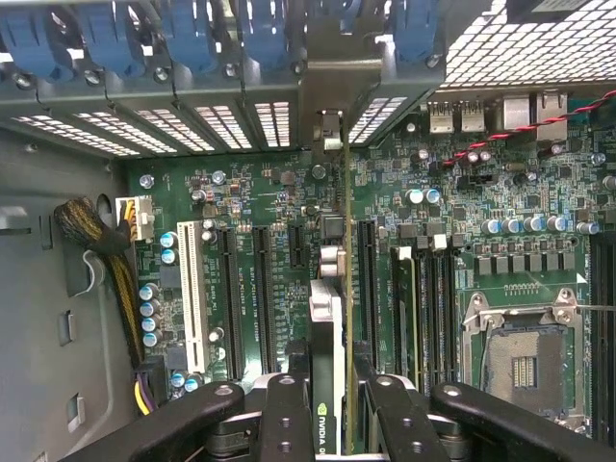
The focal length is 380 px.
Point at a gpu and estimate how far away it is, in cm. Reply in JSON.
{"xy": [324, 308], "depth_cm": 13.5}
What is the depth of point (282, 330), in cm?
22.7
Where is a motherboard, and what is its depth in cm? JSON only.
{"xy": [251, 192], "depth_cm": 22.3}
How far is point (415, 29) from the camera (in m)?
0.101
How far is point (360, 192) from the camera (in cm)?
22.5
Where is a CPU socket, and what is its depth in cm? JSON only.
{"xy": [525, 360], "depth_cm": 23.3}
